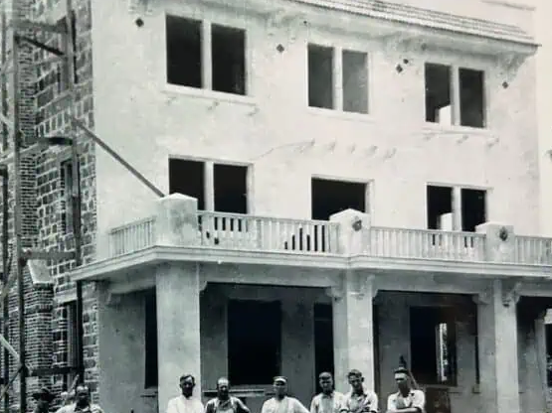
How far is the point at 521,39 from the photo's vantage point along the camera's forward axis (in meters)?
28.1

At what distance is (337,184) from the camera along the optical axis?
86.6 ft

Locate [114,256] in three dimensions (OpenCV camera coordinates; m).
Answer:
(-2.91, 0.91, 22.29)

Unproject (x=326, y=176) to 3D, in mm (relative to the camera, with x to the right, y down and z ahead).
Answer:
(1058, -633, 26009)

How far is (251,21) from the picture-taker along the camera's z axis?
25.0m

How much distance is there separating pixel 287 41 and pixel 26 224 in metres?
6.61

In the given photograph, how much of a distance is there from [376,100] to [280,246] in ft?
18.6

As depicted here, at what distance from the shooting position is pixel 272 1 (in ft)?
81.2

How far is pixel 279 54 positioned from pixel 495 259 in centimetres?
601

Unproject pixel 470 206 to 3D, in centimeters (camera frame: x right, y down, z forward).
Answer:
(439, 1, 2815)

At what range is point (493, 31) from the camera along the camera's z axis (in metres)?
28.0

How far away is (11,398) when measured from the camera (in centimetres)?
2592

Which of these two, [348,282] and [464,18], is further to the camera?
[464,18]

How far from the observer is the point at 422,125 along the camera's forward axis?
2728 centimetres

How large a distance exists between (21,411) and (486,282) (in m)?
9.41

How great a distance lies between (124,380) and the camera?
23474 mm

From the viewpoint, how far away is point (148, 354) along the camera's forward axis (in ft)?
78.7

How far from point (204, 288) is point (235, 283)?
98 cm

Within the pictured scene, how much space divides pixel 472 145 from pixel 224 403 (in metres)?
13.2
